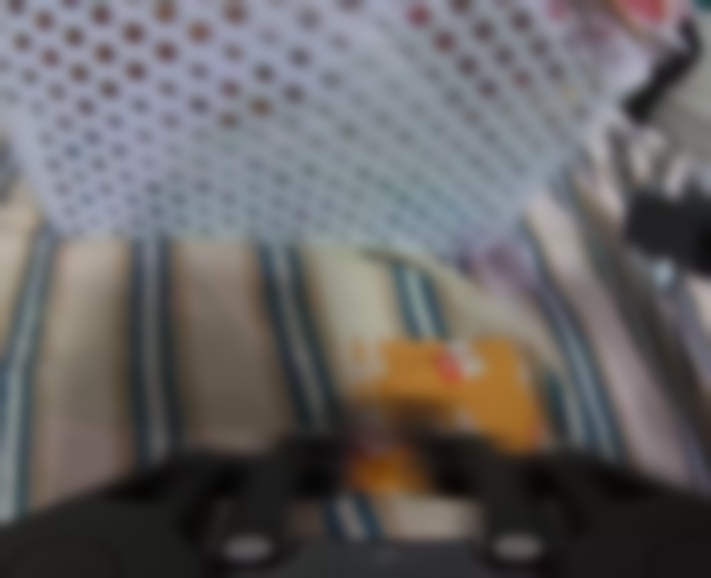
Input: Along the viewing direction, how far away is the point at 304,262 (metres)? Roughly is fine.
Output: Looks like 0.21 metres.
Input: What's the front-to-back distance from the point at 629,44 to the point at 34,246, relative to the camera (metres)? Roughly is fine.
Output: 0.06 metres behind.
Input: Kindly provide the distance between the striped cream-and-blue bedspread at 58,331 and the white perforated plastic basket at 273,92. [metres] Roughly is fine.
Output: Just about 0.13 metres.
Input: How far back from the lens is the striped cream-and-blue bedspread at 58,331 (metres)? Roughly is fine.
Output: The camera is 0.16 metres from the striped cream-and-blue bedspread at 58,331.
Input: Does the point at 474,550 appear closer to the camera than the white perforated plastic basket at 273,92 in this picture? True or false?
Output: True.
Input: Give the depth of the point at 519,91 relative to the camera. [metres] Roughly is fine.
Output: 0.15 metres.
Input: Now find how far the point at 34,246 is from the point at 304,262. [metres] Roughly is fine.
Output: Somewhere around 0.14 metres.
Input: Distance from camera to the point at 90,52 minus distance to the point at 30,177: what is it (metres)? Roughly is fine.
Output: Estimated -0.04 metres.
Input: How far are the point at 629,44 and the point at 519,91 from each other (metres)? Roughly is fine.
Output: About 0.05 metres, straight-line.
